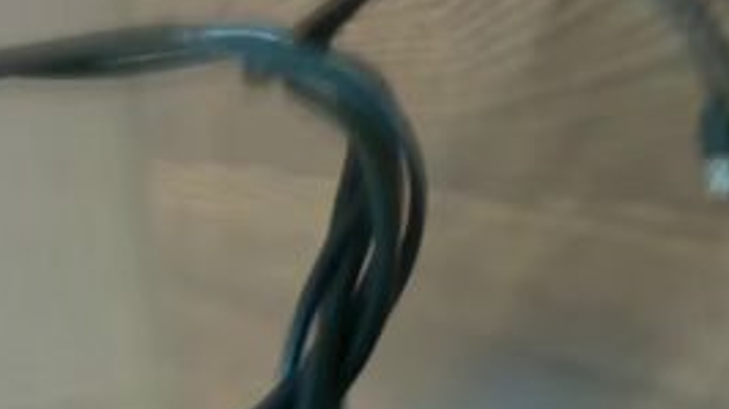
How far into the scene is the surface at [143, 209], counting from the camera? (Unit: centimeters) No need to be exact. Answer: About 90 cm
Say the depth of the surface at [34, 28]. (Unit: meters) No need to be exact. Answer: About 0.85 m
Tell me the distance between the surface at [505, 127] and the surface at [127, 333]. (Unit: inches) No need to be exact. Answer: About 23 in
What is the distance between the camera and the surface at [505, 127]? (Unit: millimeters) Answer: About 430 mm
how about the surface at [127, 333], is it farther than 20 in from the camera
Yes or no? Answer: Yes
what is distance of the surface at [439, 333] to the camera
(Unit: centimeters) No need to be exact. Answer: About 49 cm
